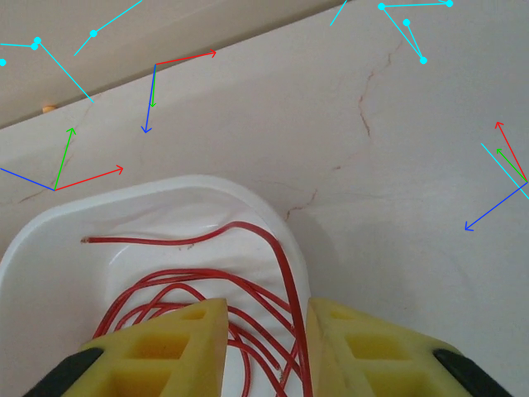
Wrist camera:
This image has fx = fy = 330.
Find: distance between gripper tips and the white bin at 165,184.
Approx. 76 millimeters.
